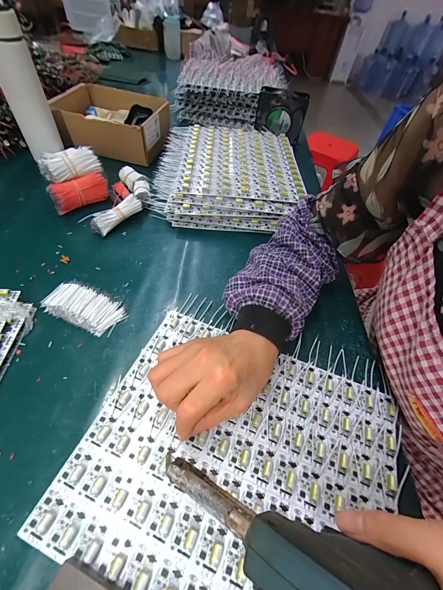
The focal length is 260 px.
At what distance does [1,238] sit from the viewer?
0.404 meters

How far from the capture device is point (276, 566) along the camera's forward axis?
0.410 feet

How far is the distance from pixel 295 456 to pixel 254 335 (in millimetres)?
123

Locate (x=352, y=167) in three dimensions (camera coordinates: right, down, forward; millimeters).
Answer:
(157, -152, 307)

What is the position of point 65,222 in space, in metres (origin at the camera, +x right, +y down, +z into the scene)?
(-0.272, -0.126, 0.448)

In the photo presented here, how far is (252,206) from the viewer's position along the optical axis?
45.1 cm

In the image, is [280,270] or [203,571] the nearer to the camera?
[203,571]

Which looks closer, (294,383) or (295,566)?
(295,566)

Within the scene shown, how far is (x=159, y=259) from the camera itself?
0.411m

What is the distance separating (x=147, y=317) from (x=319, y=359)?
0.229m

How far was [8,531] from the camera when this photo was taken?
203 mm

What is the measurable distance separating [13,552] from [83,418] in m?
0.098

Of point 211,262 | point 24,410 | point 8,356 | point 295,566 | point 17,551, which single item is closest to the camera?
point 295,566

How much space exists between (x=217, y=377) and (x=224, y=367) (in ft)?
0.034

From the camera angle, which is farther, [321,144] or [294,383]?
[321,144]

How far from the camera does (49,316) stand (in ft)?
1.079

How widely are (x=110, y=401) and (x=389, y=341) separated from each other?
0.963ft

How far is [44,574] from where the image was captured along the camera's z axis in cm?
19.1

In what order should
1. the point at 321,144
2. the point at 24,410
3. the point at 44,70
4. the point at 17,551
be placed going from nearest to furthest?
the point at 17,551 < the point at 24,410 < the point at 44,70 < the point at 321,144

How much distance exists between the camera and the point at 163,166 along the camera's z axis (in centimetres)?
50.3

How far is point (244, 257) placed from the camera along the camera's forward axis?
16.84 inches

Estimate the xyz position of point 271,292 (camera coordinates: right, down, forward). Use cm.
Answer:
(5.6, -0.3, 29.0)

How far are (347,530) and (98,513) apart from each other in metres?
0.193
